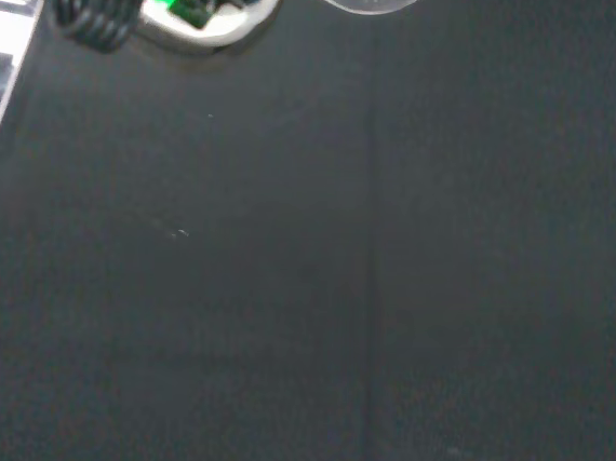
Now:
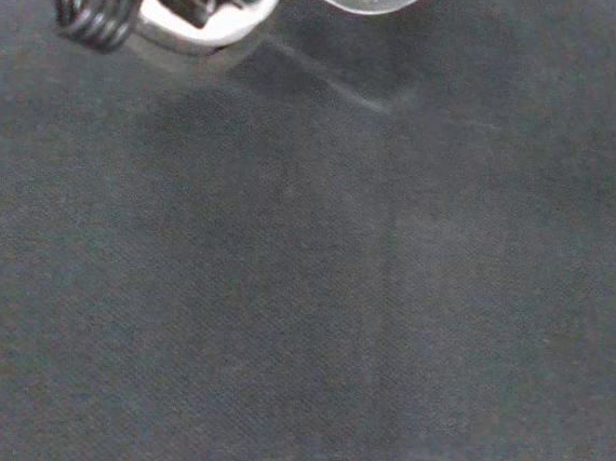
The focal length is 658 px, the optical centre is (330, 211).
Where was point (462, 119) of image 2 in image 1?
[405, 213]
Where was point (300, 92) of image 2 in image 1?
[337, 205]
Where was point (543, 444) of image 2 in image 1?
[437, 342]
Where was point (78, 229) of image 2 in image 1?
[258, 263]
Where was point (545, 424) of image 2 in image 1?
[438, 335]
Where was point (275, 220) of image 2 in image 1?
[330, 258]
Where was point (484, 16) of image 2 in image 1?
[415, 167]
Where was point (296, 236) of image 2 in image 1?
[338, 264]
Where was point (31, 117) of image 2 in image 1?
[236, 221]
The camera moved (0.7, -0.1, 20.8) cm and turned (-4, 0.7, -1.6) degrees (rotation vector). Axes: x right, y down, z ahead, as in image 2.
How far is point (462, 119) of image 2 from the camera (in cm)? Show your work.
In image 1: (405, 213)
Lens distortion: small
With the camera's turn undone = (405, 213) rotated by (4, -0.7, 1.6) degrees = (398, 169)
Disparity in x = 398 - 462 = -64 px
Pixels from centre = 398 - 330 = 68 px
Depth = (focal length × move right - pixels from centre × move ahead) / disparity = (658 × 0.7 - 68 × 20.8) / (-64) = (460.6 - 1414.4) / (-64) = -953.8 / (-64) = 14.9 cm
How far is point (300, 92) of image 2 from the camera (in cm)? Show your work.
In image 1: (337, 205)
Lens distortion: small
With the camera's turn undone = (337, 205) rotated by (4, -0.7, 1.6) degrees = (330, 159)
Disparity in y = 159 - 92 = 67 px
Pixels from centre = 159 - 211 = -52 px
Depth = (focal length × move down - pixels from centre × move ahead) / disparity = (658 × (-0.1) - (-52) × 20.8) / 67 = (-65.8 - (-1081.6)) / 67 = 1015.8 / 67 = 15.2 cm
